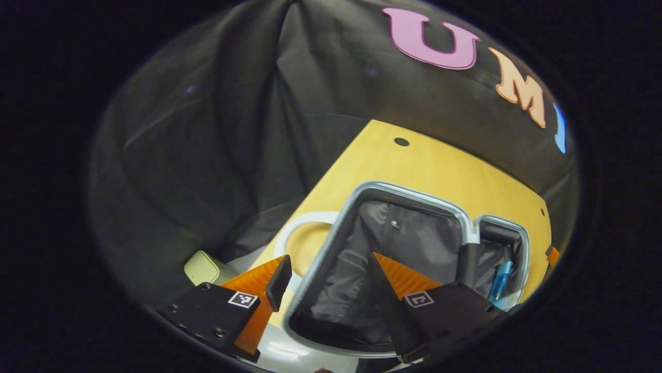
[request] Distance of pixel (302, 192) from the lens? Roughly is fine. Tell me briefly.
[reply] 92cm.
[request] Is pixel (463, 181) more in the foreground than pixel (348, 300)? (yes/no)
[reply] no
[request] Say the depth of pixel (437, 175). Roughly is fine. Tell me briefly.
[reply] Roughly 38cm from the viewpoint.
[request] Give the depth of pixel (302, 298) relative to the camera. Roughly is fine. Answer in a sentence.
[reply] Pixel (302, 298) sits about 15cm away.
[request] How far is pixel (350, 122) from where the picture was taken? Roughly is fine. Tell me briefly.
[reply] About 63cm from the camera.
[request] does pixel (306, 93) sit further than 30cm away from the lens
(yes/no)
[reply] yes
